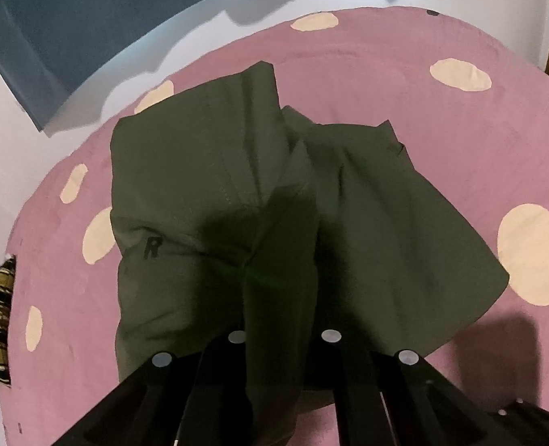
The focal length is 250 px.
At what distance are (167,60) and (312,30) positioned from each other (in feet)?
1.49

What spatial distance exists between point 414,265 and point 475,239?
50 mm

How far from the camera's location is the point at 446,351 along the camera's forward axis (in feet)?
0.41

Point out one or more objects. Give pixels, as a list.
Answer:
- dark olive-green cloth garment (218, 181)
- dark blue fabric (93, 36)

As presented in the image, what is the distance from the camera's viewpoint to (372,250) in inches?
5.91

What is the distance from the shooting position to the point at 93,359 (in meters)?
0.21

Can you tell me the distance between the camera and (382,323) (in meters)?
0.13

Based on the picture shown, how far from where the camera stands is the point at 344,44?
0.34 meters

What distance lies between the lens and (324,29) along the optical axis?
14.71 inches

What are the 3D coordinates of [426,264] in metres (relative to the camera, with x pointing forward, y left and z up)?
(0.135, -0.096, -0.026)

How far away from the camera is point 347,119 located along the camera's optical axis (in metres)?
0.26

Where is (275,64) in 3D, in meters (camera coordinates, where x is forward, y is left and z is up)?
(0.355, 0.001, 0.266)

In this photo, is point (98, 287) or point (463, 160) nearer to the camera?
point (463, 160)

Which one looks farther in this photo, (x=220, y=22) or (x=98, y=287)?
(x=220, y=22)

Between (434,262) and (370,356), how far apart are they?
0.322 ft

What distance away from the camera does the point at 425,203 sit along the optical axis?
0.15m

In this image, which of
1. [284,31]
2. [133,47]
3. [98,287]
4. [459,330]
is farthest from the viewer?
[133,47]

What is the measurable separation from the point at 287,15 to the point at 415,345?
0.82 metres
